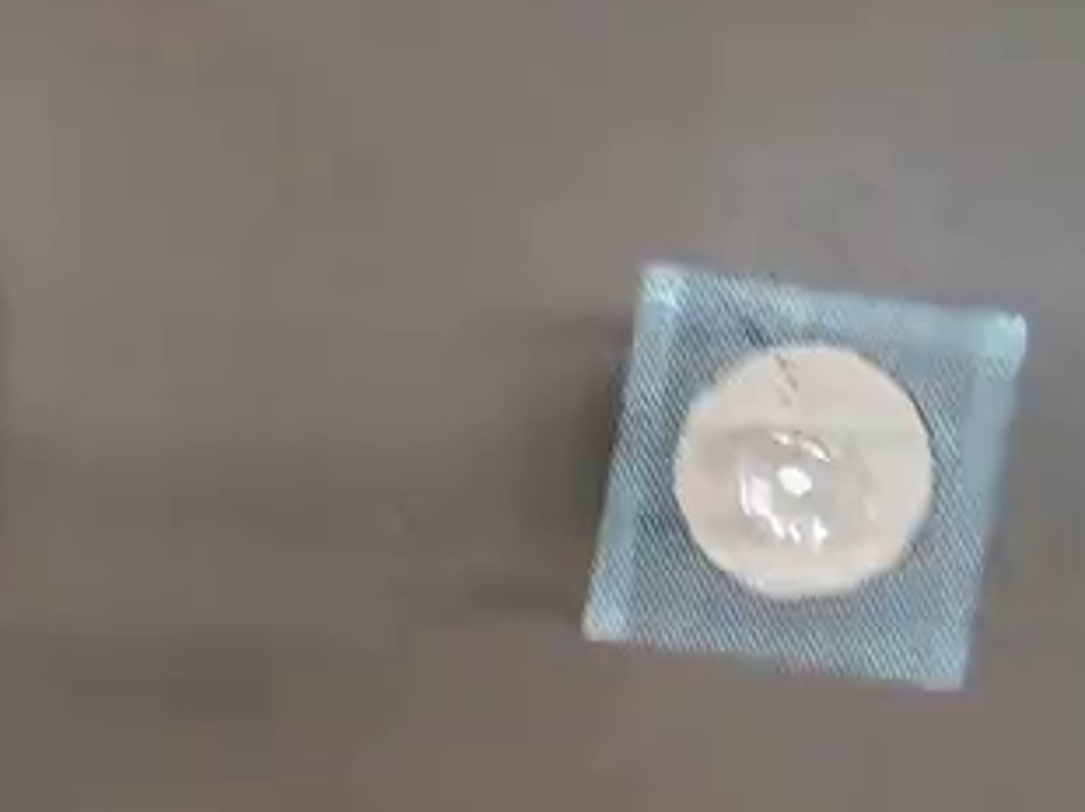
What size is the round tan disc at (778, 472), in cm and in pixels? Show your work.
Real span ≈ 8.3 cm
Edge pixels: (677, 472), (932, 472)
Apparent span = 932 − 677 = 255 px
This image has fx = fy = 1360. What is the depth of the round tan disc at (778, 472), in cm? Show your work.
Depth = focal length × real span ÷ apparent span = 1360 × 8.3 ÷ 255 = 44.3 cm
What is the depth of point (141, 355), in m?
0.598
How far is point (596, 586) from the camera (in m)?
0.461
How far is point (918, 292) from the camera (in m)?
0.559
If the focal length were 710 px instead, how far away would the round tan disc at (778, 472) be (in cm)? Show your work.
Depth = focal length × real span ÷ apparent span = 710 × 8.3 ÷ 255 = 23.1 cm
